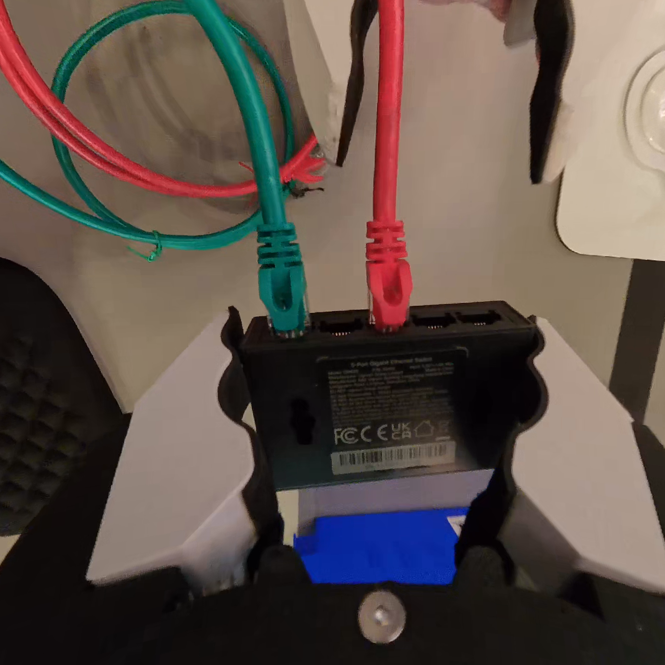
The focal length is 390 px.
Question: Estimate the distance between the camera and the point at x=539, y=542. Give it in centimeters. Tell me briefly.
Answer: Roughly 6.0 centimeters.

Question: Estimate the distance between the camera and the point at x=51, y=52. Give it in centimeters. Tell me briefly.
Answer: Roughly 26.1 centimeters.

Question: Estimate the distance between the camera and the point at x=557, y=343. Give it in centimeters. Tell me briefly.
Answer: Roughly 10.4 centimeters.

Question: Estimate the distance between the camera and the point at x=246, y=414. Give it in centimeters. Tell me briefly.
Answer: Roughly 29.3 centimeters.

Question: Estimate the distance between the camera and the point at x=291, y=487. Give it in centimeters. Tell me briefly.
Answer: Roughly 12.5 centimeters.

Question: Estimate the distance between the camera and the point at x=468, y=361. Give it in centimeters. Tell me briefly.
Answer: Roughly 10.8 centimeters.

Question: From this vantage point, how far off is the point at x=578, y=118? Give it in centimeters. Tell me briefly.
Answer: Around 9.6 centimeters.

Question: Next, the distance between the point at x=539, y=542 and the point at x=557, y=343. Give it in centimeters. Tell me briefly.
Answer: Estimated: 6.2 centimeters.

